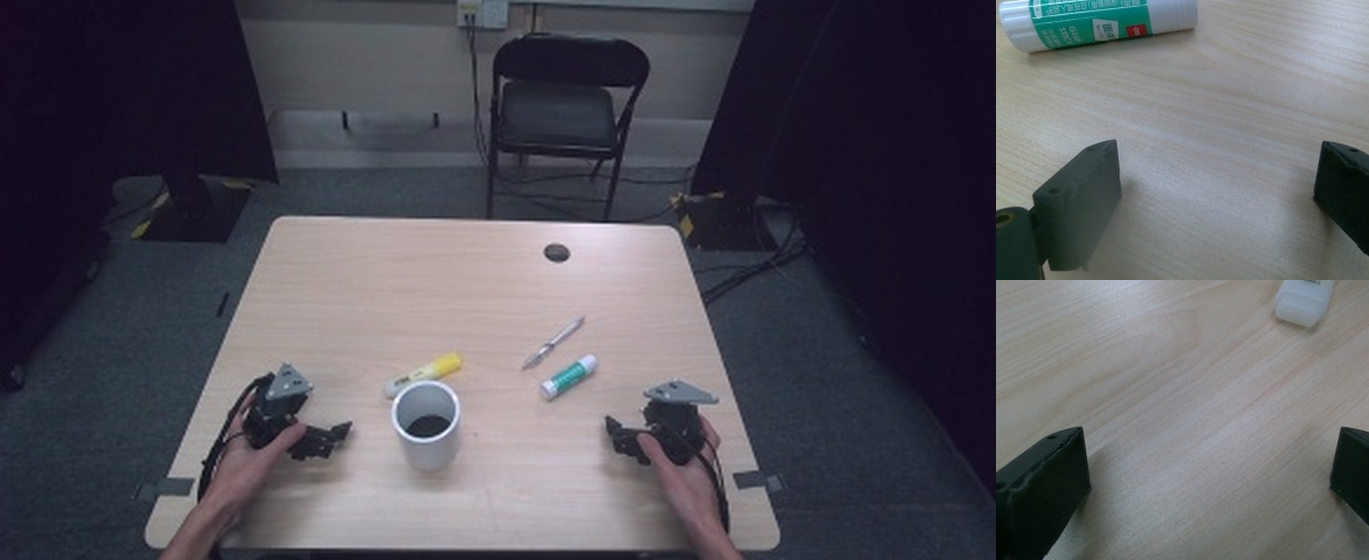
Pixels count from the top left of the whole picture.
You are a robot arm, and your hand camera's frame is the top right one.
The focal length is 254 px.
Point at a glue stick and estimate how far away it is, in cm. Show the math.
Location: (1098, 21)
Edges: (1003, 26), (1194, 26)
Span in the image = 1194 - 1003 = 191 px
Physical span ≈ 9.5 cm
Distance from the camera = focal length * physical span / span in the image = 254 * 9.5 / 191 = 12.6 cm
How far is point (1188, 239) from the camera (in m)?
0.10
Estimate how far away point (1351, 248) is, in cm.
9.3
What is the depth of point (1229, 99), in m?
0.12
